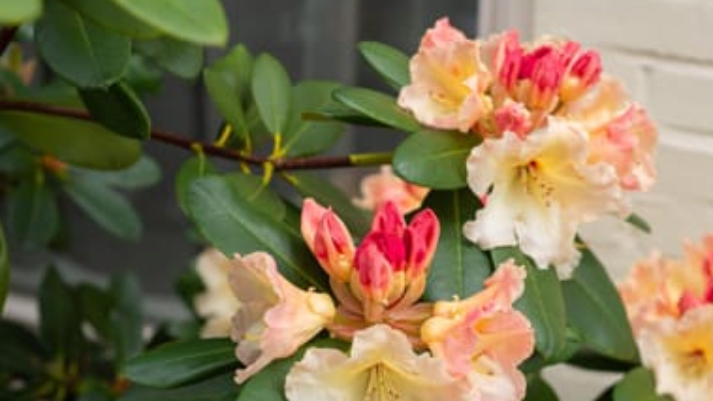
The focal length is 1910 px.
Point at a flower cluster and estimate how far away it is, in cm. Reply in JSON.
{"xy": [382, 339], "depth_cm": 97.3}
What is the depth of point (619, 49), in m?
1.360
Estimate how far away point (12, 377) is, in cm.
143.4
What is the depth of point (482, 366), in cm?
100.9
